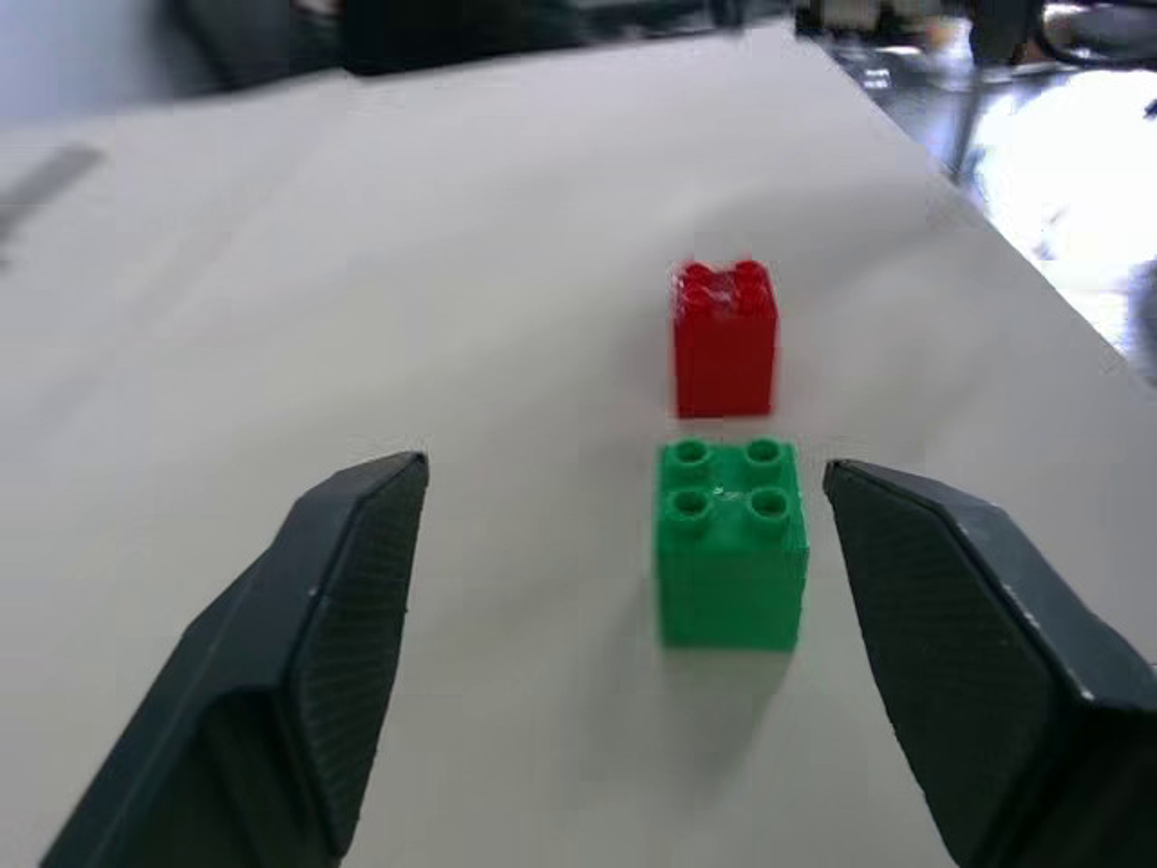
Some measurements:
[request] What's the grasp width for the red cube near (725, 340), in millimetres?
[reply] 33 mm
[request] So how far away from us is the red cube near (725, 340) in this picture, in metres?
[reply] 0.226 m
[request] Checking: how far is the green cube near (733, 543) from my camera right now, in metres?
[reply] 0.152 m
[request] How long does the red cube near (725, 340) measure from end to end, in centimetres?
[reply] 5.0 cm
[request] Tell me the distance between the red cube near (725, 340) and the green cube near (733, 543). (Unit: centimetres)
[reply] 9.3 cm
